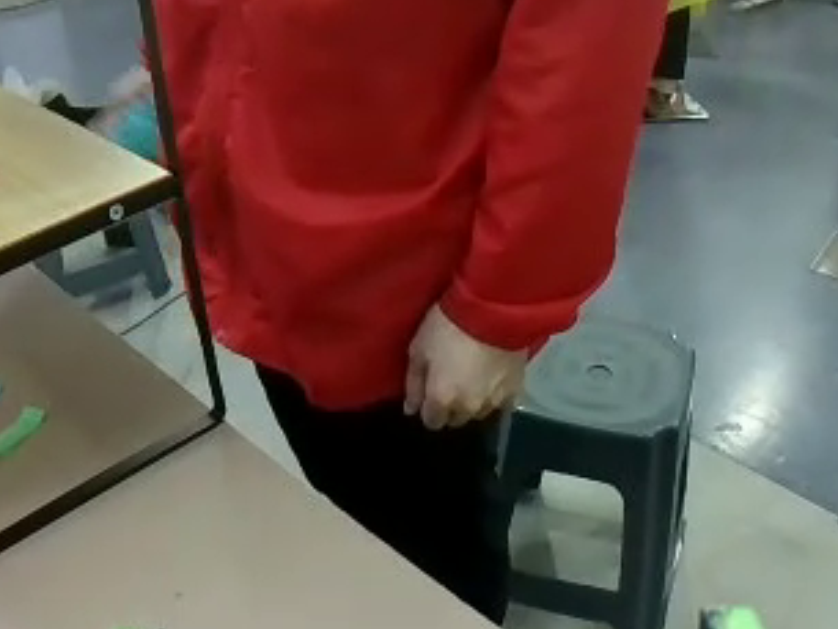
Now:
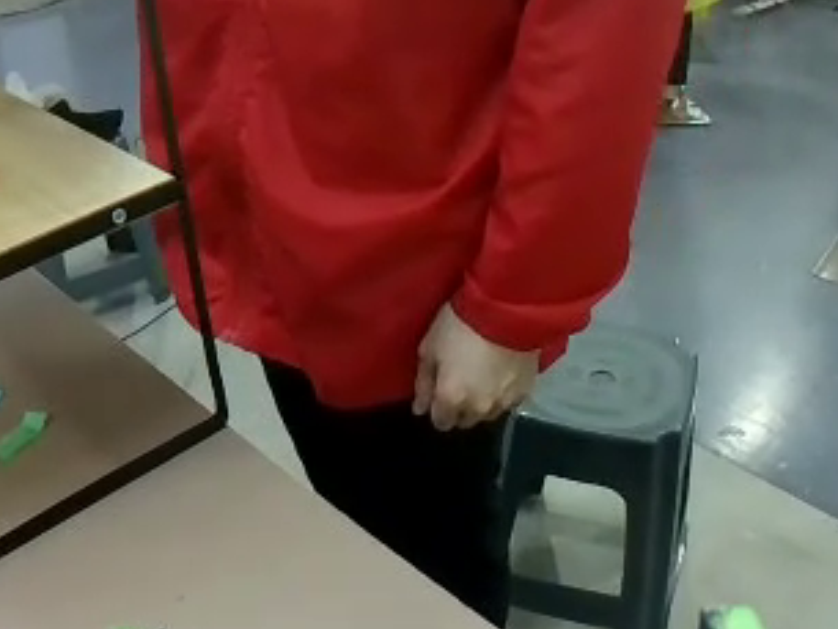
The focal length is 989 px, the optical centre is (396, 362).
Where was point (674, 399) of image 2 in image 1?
[672, 394]
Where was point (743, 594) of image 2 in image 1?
[741, 591]
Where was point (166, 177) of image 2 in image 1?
[162, 173]
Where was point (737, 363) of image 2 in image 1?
[735, 359]
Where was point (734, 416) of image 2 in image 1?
[732, 411]
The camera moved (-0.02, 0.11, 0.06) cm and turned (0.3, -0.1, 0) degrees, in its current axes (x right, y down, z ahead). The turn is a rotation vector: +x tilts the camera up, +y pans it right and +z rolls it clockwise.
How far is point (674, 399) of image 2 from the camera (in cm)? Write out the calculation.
Same point in image 1: (672, 394)
Lens distortion: small
With the camera's turn undone = (672, 394) rotated by (-0.3, 0.1, 0) degrees = (674, 399)
Disparity in x = 674 − 674 = 0 px, too small to triangulate
Depth ≈ 126.2 cm
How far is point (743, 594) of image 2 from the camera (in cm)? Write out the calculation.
Same point in image 1: (741, 591)
Lens distortion: too large to triangulate
Depth ≈ 150.4 cm
